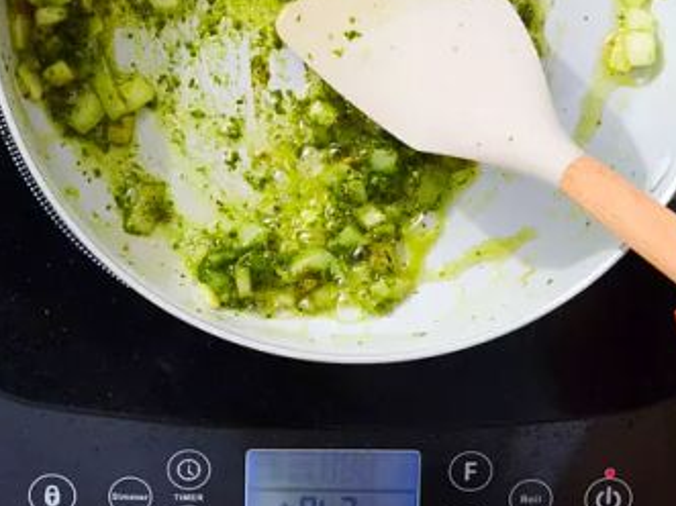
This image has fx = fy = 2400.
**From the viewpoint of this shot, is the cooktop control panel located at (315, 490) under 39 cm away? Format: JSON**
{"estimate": false}

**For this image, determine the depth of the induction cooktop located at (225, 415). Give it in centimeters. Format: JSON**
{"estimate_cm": 84.5}

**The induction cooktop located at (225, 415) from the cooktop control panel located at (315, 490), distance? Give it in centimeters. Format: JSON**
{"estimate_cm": 4.2}

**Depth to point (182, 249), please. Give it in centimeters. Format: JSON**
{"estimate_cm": 85.3}

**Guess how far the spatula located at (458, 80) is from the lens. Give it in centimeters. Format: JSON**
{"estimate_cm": 82.3}

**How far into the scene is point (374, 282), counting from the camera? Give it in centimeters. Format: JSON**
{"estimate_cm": 85.1}

